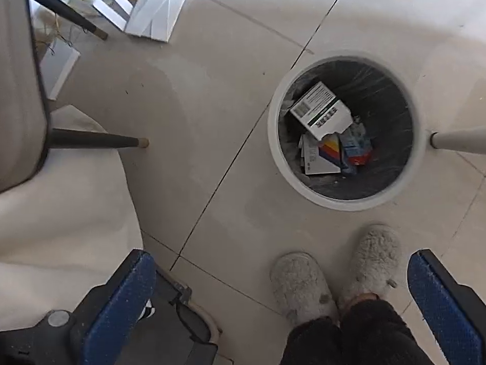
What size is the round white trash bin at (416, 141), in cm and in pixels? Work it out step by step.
Physical size ≈ 25.1 cm
Edge pixels: (310, 61), (380, 204)
Size in the image = √((380 - 310)² + (204 - 61)²) = 159 px
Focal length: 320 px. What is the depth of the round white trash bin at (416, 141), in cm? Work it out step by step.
Distance = focal length × physical size / size in the image = 320 × 25.1 / 159 = 50.5 cm
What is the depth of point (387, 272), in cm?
67.3
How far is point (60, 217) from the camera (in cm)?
42.3
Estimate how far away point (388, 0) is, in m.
0.732
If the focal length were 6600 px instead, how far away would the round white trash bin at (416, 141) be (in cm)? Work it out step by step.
Distance = focal length × physical size / size in the image = 6600 × 25.1 / 159 = 1041.9 cm
